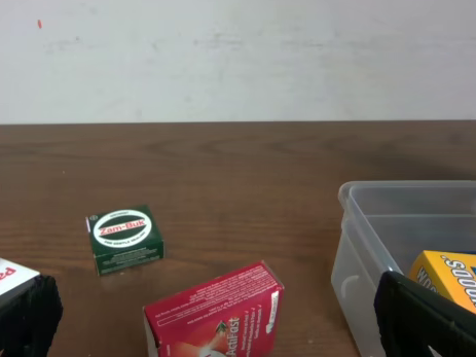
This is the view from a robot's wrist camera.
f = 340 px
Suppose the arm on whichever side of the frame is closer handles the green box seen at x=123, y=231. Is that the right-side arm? no
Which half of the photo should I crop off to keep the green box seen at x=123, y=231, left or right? right
